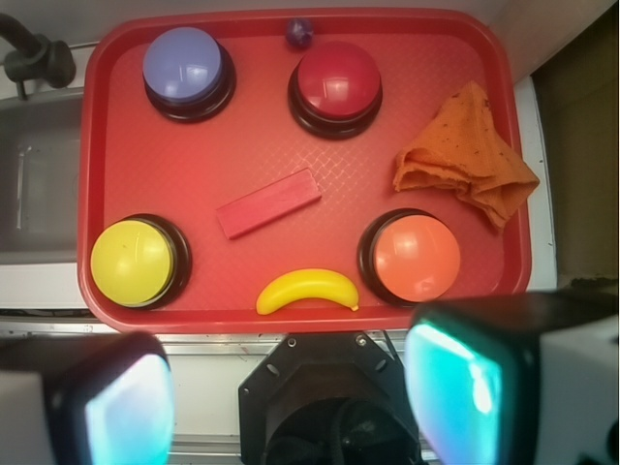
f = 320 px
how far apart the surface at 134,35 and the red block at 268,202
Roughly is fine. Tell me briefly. Close to 21 cm.
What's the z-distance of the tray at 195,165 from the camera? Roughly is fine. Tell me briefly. Roughly 29 cm from the viewpoint.
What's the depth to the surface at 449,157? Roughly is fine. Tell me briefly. About 27 cm from the camera.
